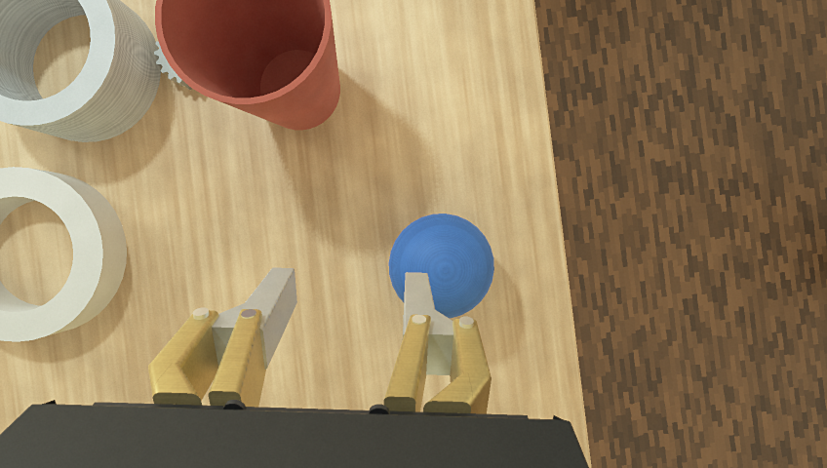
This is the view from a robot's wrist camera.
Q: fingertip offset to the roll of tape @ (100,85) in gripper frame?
0.163 metres left, 0.065 metres up and 0.125 metres forward
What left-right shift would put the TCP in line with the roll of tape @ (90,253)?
0.187 metres left
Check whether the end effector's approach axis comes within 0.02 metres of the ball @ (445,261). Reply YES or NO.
NO
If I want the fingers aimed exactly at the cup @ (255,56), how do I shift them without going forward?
0.080 metres left and 0.080 metres up
